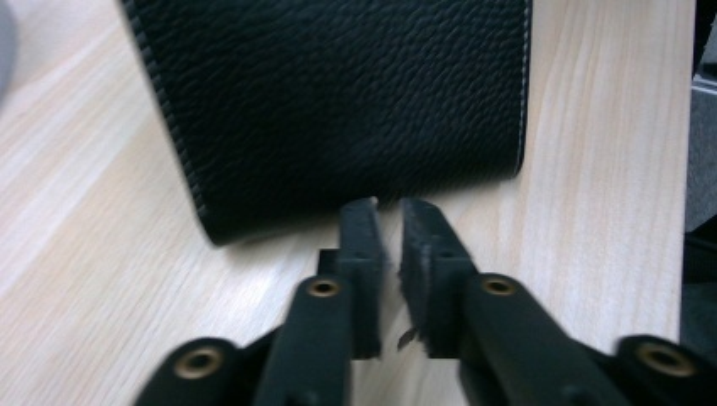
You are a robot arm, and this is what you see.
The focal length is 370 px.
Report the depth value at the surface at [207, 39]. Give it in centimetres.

9.4 centimetres

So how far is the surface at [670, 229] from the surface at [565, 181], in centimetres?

3.5 centimetres

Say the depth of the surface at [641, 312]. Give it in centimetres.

10.8 centimetres

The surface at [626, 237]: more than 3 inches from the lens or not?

yes

